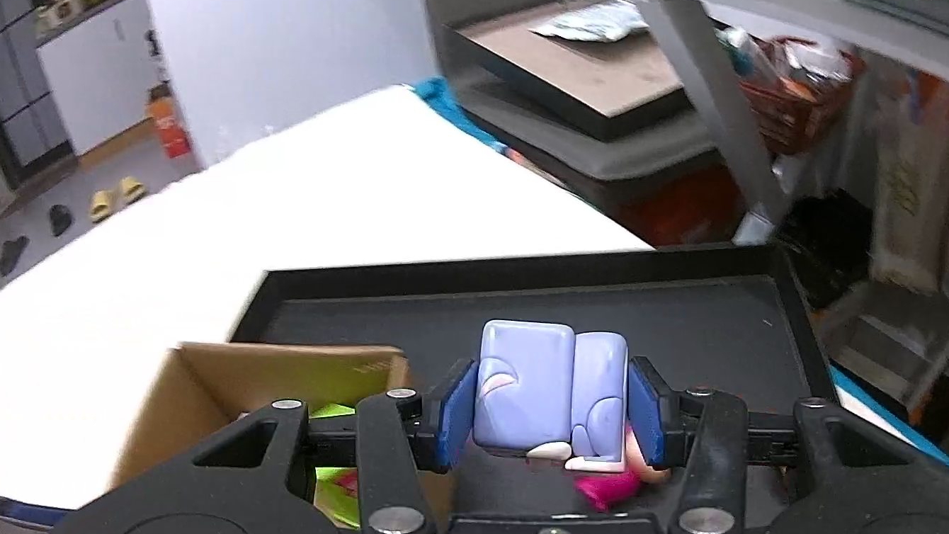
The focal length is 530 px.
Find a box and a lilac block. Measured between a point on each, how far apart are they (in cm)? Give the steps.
Box: at (205, 382), depth ≈ 25.9 cm
Lilac block: at (524, 386), depth ≈ 12.8 cm
Difference in the image plane ≈ 20.7 cm
Depth difference = 25.9 - 12.8 = 13.1 cm
Distance = sqrt(difference in the image plane^2 + depth difference^2) = sqrt(20.7^2 + 13.1^2) = 24.5 cm
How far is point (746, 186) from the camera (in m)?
0.632
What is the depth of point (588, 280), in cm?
38.7
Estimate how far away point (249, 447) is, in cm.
7.6
